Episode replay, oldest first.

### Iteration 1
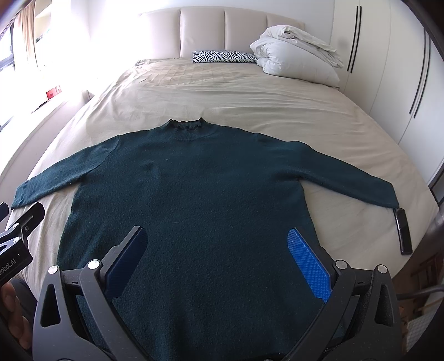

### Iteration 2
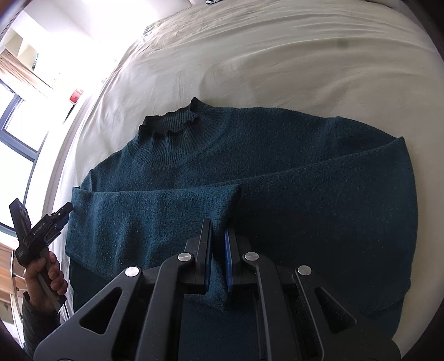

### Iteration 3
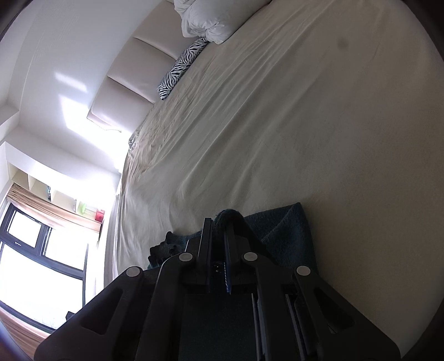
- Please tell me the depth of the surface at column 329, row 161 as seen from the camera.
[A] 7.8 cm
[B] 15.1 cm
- B
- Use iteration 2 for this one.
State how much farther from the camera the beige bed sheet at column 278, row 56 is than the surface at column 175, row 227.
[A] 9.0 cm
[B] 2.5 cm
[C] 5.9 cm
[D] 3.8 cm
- D
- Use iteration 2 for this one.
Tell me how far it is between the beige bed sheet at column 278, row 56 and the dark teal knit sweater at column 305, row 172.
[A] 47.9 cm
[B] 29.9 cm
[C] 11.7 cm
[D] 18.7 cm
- D
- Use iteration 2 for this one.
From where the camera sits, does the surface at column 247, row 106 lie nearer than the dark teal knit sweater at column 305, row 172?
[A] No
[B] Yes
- A
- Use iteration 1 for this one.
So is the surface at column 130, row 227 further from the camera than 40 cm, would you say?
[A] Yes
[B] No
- B
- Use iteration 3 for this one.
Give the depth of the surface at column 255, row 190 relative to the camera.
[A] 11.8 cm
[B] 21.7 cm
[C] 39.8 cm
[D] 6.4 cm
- B
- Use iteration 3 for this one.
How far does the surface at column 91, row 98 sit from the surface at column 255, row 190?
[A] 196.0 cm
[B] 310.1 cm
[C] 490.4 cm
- A
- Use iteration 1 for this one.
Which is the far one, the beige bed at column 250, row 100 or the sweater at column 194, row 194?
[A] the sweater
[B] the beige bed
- B
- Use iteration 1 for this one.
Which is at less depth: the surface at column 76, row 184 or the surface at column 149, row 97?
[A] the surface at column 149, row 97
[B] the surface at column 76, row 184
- B
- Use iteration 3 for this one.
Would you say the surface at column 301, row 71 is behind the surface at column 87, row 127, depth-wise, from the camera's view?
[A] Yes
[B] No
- B
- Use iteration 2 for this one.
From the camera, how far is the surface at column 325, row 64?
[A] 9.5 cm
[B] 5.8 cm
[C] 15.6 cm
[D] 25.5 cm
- C
